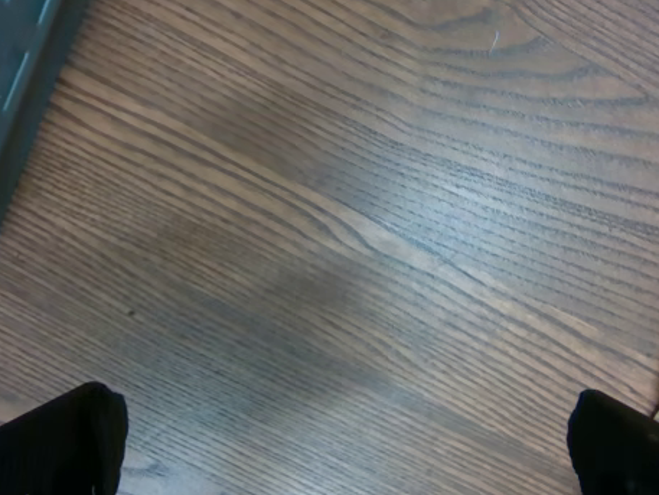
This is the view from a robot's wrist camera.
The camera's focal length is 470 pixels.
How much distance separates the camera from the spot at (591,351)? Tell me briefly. Somewhere near 9.6 inches.
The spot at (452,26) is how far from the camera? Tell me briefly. 9.2 inches from the camera.
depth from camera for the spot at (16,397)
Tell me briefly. It's roughly 9.5 inches from the lens.
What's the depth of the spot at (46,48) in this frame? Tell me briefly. That's 8.1 inches.
